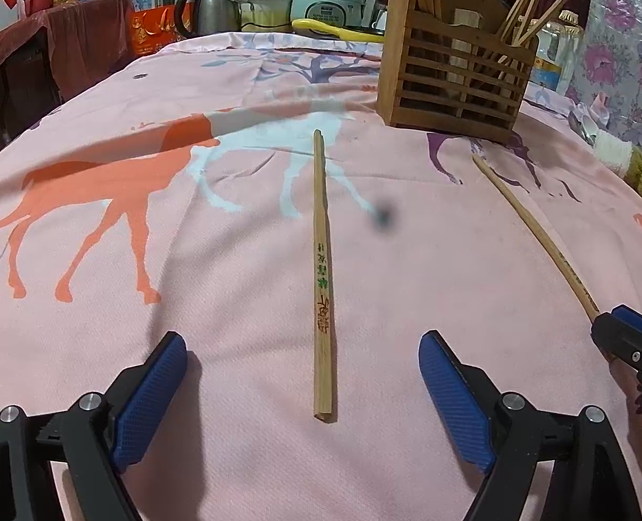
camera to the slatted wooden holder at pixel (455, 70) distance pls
24.0 centimetres
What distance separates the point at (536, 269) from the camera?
16.9 centimetres
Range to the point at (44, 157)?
17.7 centimetres
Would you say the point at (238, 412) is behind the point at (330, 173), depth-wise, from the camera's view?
Nope
